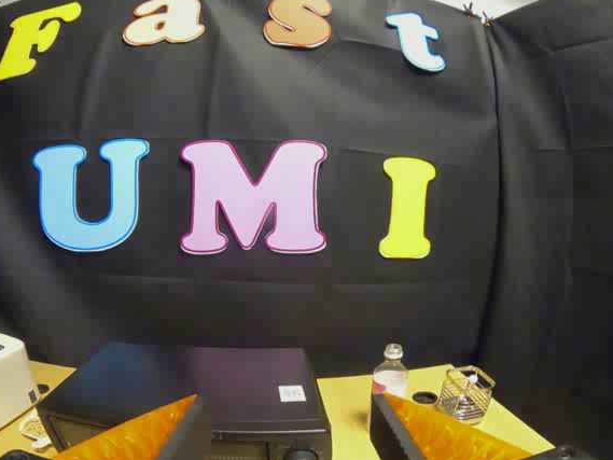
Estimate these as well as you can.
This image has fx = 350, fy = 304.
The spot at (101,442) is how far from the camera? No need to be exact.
Approximately 82 mm.
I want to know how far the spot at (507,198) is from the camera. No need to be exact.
Looks like 1030 mm.
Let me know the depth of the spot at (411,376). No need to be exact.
I'd say 767 mm.
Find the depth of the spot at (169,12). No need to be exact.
Maybe 814 mm.
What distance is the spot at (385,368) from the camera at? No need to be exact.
The spot at (385,368) sits about 534 mm away.
